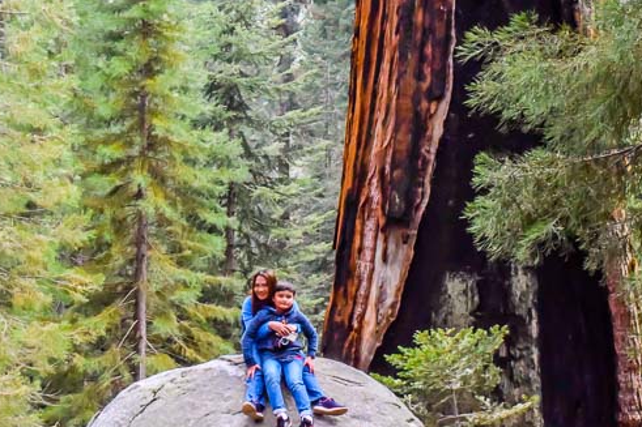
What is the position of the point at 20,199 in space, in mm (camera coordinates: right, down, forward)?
(-4156, -205, 9334)

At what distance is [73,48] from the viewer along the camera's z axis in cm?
1203

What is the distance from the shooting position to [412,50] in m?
5.47

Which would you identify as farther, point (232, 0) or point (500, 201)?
point (232, 0)

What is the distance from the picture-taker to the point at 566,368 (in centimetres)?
509

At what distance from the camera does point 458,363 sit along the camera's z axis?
14.5ft

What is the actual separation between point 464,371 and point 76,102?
924cm

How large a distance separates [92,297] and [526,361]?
8541 mm

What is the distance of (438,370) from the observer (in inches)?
176

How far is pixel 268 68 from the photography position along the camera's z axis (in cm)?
1624

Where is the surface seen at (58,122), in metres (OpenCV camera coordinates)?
(-3.57, -1.25, 9.27)

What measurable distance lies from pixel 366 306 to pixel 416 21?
2.21 m

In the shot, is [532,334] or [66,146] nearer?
[532,334]

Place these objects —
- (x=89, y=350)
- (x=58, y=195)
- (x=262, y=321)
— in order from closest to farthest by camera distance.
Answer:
(x=262, y=321) < (x=58, y=195) < (x=89, y=350)

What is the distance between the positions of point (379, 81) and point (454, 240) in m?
1.39

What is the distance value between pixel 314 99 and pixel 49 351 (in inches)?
881

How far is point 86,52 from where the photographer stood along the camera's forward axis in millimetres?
11865

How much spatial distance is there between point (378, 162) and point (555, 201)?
1375 millimetres

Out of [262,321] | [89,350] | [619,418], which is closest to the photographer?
[262,321]

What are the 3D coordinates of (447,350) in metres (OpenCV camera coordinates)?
(0.79, 0.86, 4.41)

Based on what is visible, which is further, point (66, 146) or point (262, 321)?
point (66, 146)

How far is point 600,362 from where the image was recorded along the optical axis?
511 cm

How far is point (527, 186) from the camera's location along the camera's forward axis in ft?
15.2
